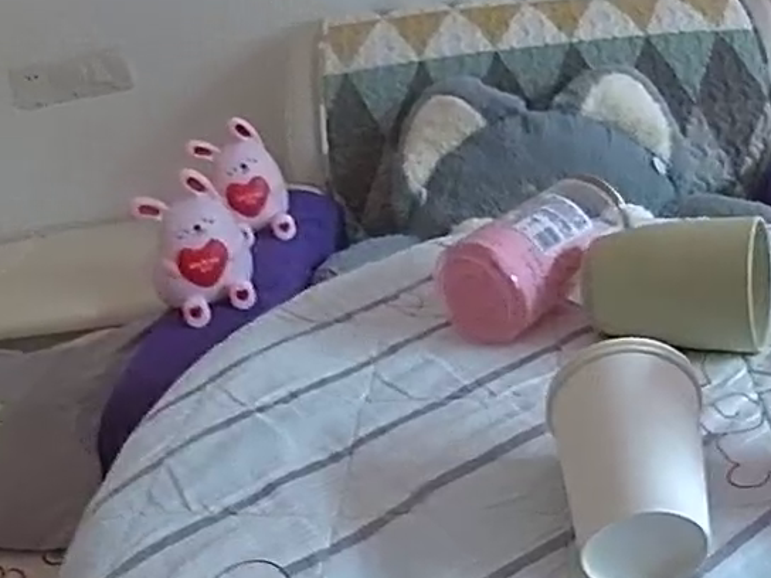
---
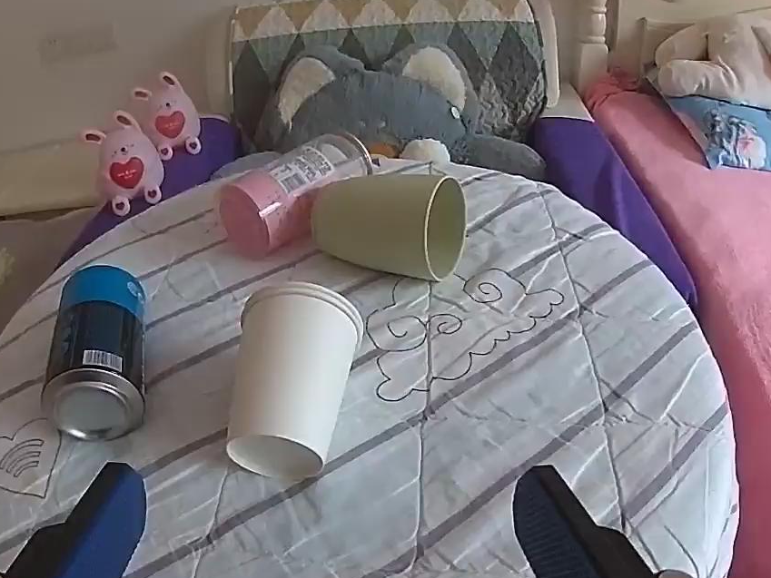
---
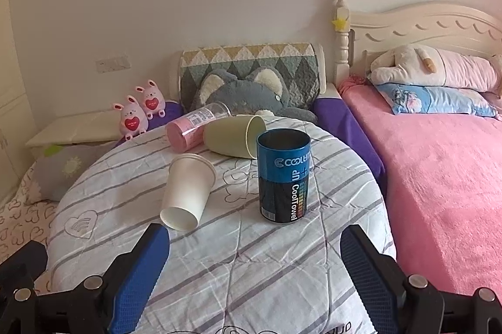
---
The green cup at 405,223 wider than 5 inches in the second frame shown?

no

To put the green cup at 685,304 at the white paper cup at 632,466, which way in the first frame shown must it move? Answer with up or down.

down

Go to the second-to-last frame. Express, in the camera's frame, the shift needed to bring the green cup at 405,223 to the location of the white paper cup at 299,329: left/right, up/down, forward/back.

2.8 inches left, 2.9 inches down, 2.9 inches back

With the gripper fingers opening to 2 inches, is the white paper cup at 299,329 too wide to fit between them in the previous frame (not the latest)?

yes

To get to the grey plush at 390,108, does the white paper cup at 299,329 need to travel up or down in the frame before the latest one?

up

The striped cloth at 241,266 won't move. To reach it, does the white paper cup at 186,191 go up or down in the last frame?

down

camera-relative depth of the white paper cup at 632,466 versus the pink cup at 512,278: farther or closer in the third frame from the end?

closer

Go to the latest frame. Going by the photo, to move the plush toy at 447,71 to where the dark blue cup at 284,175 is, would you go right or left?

left

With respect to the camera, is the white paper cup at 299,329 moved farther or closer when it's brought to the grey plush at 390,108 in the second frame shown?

farther

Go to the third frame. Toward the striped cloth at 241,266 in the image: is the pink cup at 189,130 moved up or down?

down

